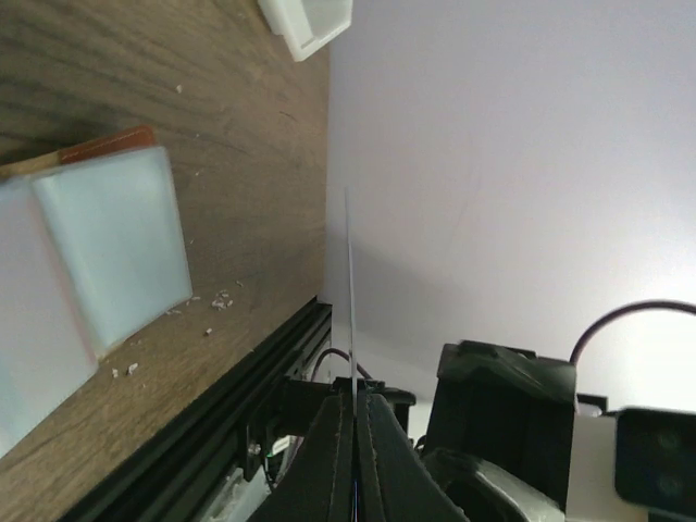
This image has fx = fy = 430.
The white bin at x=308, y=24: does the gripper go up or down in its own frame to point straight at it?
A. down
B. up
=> B
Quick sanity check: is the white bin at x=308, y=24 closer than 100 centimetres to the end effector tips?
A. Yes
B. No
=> A
